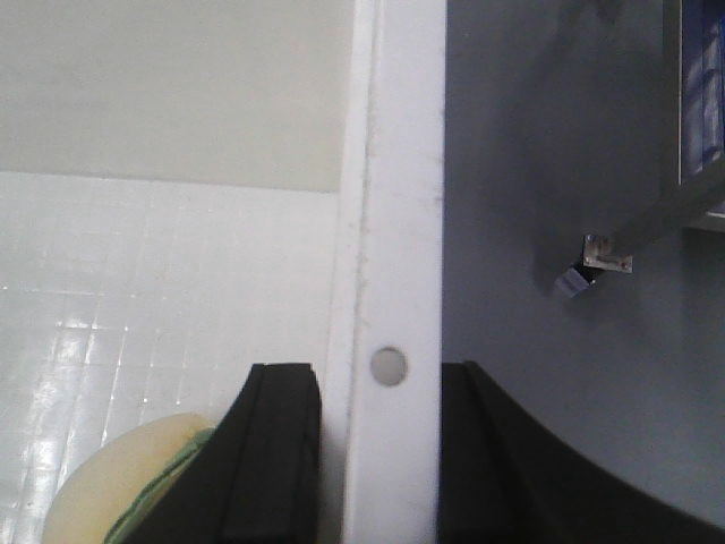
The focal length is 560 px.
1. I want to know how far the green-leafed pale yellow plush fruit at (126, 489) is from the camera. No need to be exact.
10 in
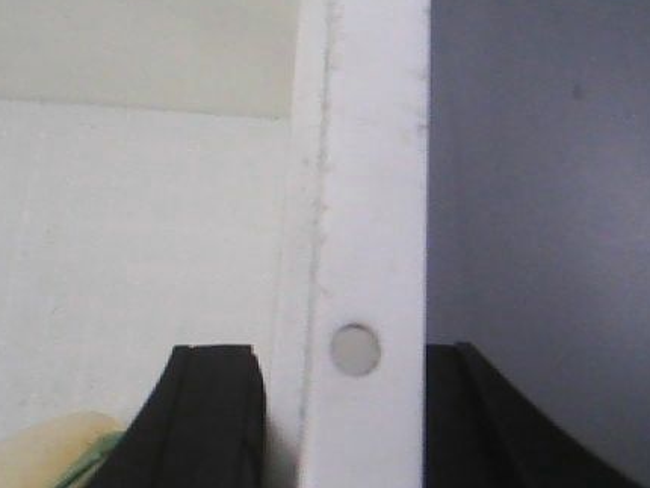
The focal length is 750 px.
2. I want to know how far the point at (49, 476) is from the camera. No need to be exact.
12 in
